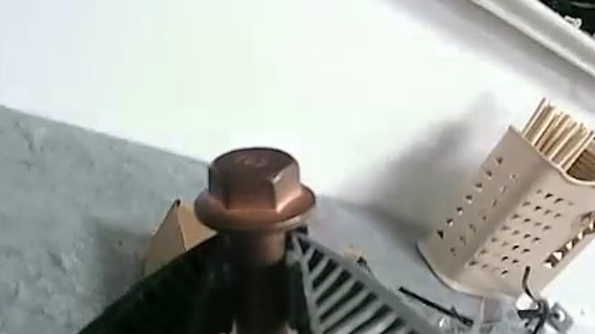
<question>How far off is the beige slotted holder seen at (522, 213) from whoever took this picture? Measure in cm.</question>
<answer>~62.0 cm</answer>
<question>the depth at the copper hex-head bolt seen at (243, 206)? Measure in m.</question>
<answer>~0.111 m</answer>
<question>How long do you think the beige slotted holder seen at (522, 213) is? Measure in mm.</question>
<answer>~220 mm</answer>
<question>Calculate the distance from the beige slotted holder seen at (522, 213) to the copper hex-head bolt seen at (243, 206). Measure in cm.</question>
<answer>~56.6 cm</answer>
